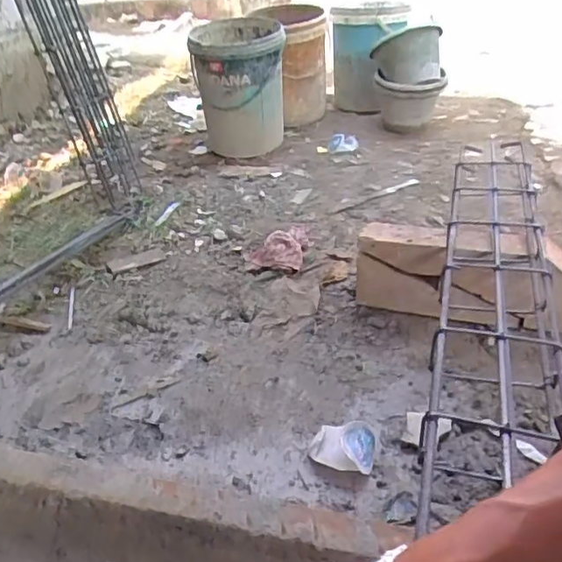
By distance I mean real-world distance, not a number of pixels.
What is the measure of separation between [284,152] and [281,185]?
0.213 m

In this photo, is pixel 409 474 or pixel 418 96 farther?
pixel 418 96

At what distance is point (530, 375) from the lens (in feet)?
2.981

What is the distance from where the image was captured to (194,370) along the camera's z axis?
0.938m

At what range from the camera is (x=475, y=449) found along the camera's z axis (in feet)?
2.505

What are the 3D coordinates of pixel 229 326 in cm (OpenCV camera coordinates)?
(-9.7, 8.5, 104.4)

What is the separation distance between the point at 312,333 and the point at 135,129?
3.949 feet

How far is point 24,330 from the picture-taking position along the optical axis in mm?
1046

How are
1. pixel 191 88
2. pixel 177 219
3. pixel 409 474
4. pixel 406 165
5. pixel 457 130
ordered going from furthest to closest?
pixel 191 88
pixel 457 130
pixel 406 165
pixel 177 219
pixel 409 474

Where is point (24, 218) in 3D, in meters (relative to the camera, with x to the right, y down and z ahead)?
(-0.670, -0.163, 1.427)

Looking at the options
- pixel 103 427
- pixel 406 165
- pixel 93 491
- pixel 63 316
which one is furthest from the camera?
pixel 406 165

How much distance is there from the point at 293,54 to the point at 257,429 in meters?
1.193

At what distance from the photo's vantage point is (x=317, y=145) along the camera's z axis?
173.2 cm

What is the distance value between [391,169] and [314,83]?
1.415 feet

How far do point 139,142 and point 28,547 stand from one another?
54.45 inches

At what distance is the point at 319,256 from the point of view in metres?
1.212

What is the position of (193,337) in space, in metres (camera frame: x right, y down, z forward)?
(-0.161, 0.104, 1.017)

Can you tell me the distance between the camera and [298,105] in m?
1.771

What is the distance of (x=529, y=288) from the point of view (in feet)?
3.090

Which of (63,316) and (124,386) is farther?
(63,316)

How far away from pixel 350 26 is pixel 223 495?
1.572 m

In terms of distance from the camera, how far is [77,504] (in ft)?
2.013

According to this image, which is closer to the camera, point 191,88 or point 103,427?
point 103,427
